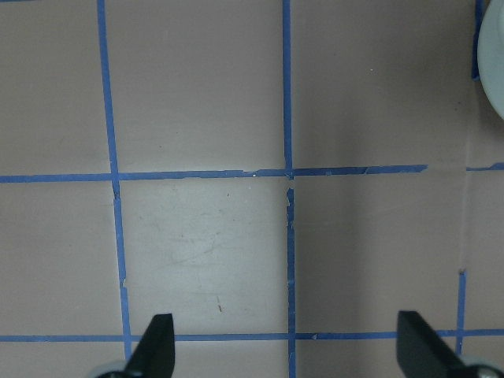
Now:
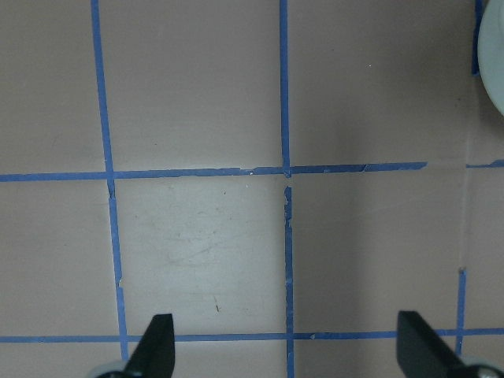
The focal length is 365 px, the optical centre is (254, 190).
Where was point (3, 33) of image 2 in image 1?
[11, 36]
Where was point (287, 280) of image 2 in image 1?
[289, 281]
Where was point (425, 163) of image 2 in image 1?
[426, 166]
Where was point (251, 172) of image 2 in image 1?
[254, 174]
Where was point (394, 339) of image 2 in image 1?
[394, 339]
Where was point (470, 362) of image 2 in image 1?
[470, 362]
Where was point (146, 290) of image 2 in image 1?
[150, 291]
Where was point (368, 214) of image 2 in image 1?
[370, 216]
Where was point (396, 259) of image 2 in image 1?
[397, 260]
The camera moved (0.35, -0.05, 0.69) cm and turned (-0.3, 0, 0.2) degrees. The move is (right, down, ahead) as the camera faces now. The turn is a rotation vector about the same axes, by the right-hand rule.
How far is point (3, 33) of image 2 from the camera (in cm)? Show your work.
In image 1: (11, 36)
Lens distortion: small
Corrected for the turn = (11, 36) rotated by (0.3, 0, -0.2) degrees = (10, 35)
Disparity in x = 10 − 3 = 7 px, too small to triangulate
Depth ≈ 46.7 cm
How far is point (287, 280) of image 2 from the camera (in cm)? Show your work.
In image 1: (289, 281)
Lens distortion: small
Corrected for the turn = (289, 281) rotated by (0.3, 0, -0.2) degrees = (289, 279)
Disparity in x = 289 − 287 = 2 px, too small to triangulate
Depth ≈ 51.0 cm
